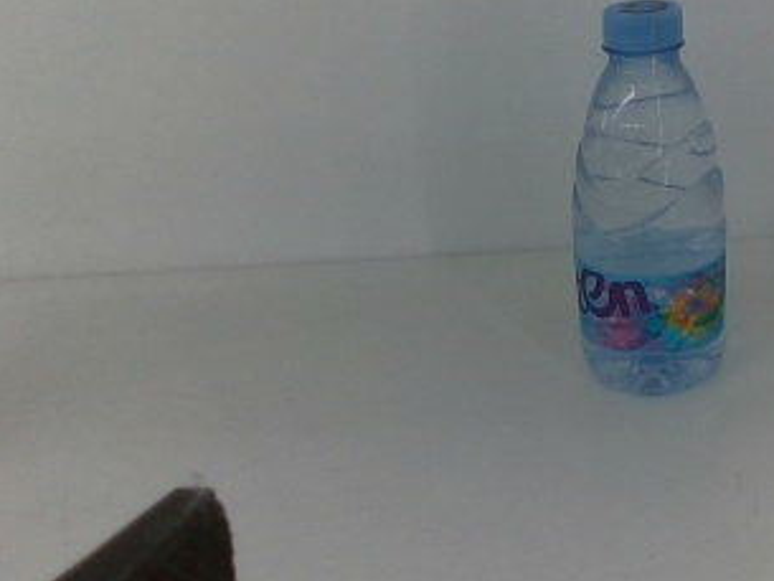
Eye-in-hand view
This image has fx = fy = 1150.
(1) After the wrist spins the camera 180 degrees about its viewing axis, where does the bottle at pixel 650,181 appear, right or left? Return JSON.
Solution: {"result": "left"}
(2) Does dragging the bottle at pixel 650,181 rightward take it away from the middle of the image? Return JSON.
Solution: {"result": "yes"}
